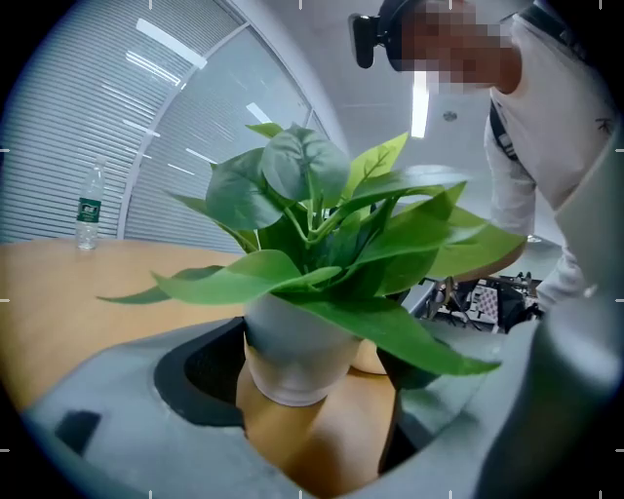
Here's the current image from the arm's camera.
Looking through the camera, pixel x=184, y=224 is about 63 centimeters away.
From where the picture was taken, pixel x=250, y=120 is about 78 centimeters away.
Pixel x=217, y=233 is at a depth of 81 centimeters.
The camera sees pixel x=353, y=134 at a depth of 255 centimeters.
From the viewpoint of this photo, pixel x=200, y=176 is 64 centimeters away.
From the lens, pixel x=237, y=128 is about 73 centimeters away.
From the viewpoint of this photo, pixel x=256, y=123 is 83 centimeters away.
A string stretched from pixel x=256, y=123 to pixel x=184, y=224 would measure 85 centimeters.
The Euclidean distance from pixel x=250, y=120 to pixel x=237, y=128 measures 13 centimeters.
